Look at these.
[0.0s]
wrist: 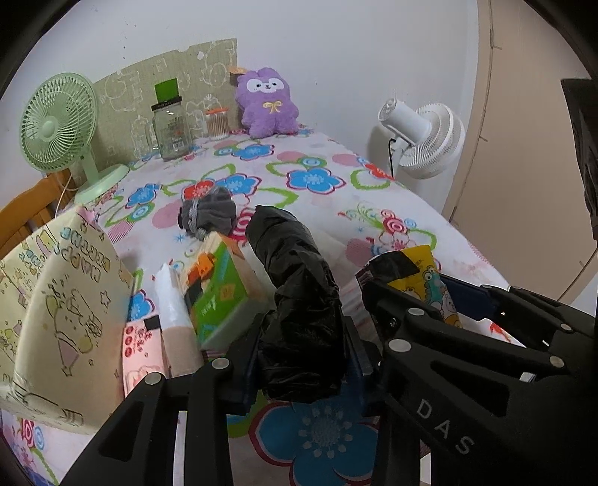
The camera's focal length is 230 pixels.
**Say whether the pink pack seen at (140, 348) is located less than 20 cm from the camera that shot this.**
yes

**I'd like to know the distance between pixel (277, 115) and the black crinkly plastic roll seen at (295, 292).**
Estimated: 50.0 cm.

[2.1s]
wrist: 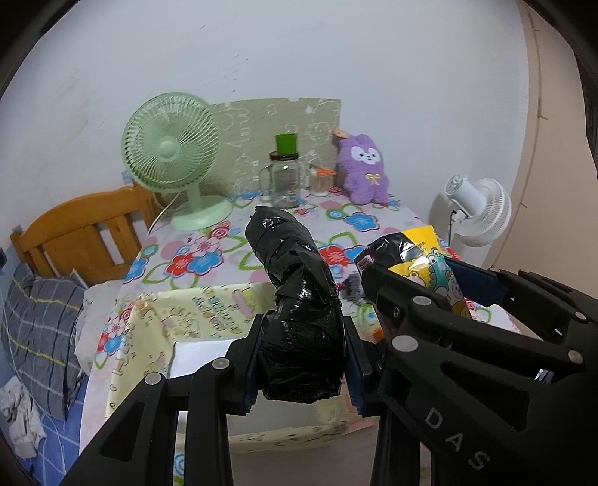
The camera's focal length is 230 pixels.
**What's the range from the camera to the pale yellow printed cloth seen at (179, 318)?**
Roughly 23.6 cm from the viewpoint.

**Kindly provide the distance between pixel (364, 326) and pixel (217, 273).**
I'd say 26.5 cm.

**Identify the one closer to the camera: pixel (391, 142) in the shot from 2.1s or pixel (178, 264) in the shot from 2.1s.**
pixel (178, 264) in the shot from 2.1s

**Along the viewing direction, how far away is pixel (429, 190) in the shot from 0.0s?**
Its depth is about 105.1 cm.

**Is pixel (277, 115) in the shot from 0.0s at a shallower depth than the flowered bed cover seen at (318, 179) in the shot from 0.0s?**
no

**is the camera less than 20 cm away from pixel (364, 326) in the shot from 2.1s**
no

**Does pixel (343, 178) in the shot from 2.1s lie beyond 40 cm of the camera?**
yes

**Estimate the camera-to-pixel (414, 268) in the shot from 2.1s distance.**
Looks like 11.0 cm.

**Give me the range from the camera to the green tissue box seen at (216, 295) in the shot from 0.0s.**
Close to 13.7 cm.

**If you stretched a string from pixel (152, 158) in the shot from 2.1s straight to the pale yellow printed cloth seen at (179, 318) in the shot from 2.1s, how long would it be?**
It comes to 32.3 cm.

